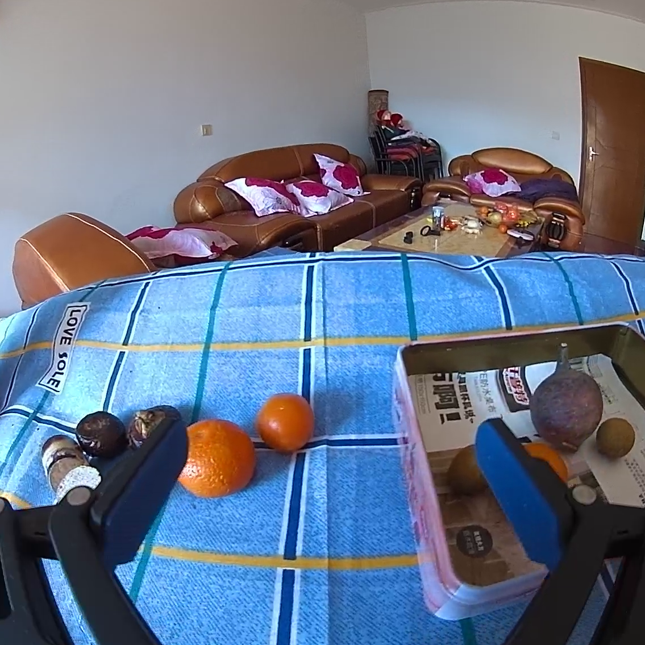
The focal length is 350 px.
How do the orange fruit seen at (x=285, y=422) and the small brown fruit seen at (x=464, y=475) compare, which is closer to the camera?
small brown fruit

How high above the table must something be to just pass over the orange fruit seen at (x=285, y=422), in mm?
30

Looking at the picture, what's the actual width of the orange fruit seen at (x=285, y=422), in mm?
35

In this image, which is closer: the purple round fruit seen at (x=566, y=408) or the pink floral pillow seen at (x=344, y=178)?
purple round fruit

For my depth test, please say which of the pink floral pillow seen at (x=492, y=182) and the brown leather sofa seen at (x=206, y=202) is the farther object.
pink floral pillow

